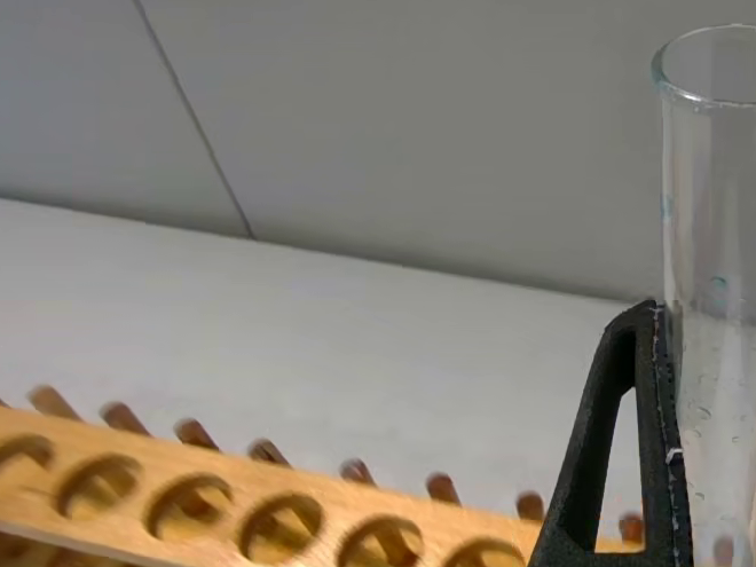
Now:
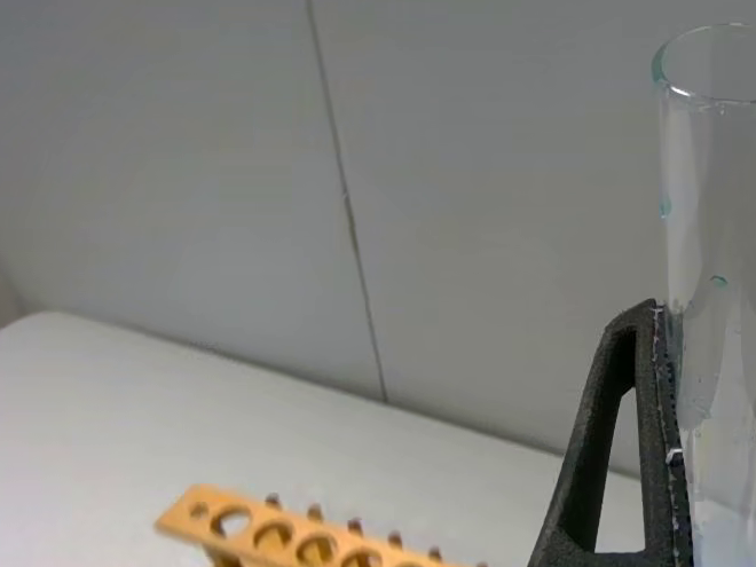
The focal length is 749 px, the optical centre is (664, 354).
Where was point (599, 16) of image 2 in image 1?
out of view
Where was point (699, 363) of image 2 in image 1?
moved
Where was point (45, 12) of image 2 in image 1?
out of view
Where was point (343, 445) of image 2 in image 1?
[180, 303]
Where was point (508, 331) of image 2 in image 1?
[395, 78]
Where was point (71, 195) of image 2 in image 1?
out of view
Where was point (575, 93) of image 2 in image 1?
out of view
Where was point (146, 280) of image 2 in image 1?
out of view
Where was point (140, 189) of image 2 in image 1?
out of view
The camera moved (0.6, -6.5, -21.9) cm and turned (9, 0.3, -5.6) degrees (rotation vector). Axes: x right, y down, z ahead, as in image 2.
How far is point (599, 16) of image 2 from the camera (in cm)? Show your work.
Same point in image 1: out of view, so can't triangulate
Estimated depth ≈ 41.7 cm
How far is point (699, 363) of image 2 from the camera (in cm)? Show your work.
Same point in image 1: it moved, so can't triangulate
Estimated depth ≈ 12.4 cm
